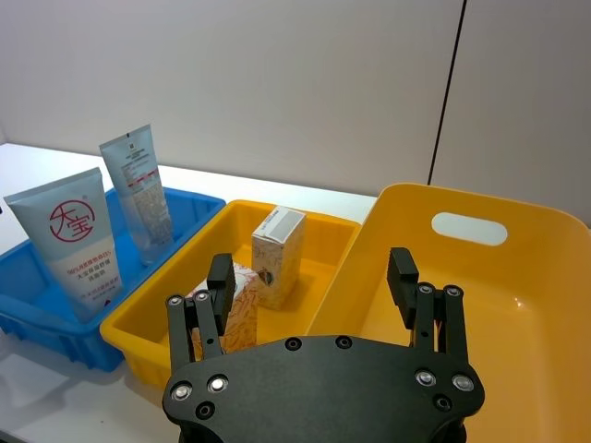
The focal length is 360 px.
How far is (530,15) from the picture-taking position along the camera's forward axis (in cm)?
42.7

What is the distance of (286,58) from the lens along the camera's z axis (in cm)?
54.9

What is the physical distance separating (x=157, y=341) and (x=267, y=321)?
0.12 metres

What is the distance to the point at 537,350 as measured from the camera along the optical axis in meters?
0.36

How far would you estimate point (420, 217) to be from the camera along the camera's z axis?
1.427ft

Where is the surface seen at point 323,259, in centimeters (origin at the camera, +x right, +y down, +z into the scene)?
(3.4, 5.1, 47.2)

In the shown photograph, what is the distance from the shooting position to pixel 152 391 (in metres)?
0.33

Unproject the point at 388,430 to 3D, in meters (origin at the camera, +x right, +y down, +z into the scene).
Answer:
(0.024, 0.056, 0.095)

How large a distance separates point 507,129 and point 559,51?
0.11 meters

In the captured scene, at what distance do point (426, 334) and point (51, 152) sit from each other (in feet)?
2.98

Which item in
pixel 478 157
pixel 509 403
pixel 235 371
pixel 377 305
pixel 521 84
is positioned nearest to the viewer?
pixel 235 371

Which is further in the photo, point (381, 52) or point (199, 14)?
point (199, 14)

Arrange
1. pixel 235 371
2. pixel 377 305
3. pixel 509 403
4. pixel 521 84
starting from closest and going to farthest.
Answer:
pixel 235 371, pixel 509 403, pixel 377 305, pixel 521 84

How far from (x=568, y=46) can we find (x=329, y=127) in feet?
1.05

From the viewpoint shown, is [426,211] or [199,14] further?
[199,14]

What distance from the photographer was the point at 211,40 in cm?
56.9

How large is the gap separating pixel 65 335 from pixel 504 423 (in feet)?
1.26

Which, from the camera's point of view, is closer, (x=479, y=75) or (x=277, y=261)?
(x=277, y=261)

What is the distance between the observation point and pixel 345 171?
62.4cm

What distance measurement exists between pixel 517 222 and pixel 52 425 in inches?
19.18

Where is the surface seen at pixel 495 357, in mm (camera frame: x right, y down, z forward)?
(197, 137, 358)

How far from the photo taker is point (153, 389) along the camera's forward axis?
1.104 feet

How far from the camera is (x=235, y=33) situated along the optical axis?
21.73 inches
